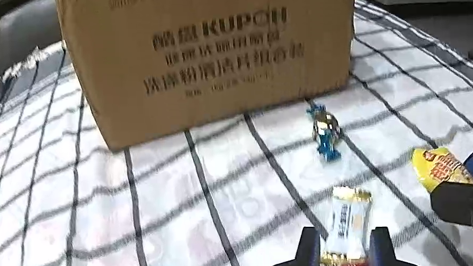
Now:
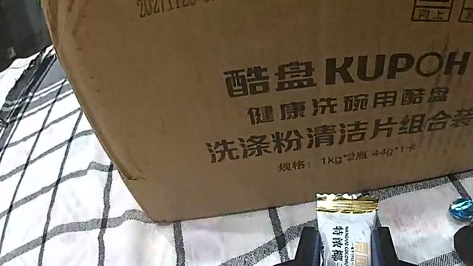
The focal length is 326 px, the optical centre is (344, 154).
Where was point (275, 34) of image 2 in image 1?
[175, 12]
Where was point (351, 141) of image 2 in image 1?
[226, 72]
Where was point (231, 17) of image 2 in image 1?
[153, 6]
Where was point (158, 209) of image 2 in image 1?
[115, 136]
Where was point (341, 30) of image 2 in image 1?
[207, 6]
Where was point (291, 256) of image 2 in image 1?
[197, 152]
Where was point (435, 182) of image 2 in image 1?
[295, 103]
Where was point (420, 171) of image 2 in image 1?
[280, 95]
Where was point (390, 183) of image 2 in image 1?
[261, 105]
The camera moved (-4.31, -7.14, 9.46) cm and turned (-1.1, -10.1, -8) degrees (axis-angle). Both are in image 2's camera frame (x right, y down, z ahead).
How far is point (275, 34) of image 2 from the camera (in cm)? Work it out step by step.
Match in image 1: (175, 12)
Lens distortion: too large to triangulate
Estimated depth ~ 10.4 cm
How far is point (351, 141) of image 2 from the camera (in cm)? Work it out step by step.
Match in image 1: (226, 72)
Lens distortion: too large to triangulate
Estimated depth ~ 15.4 cm
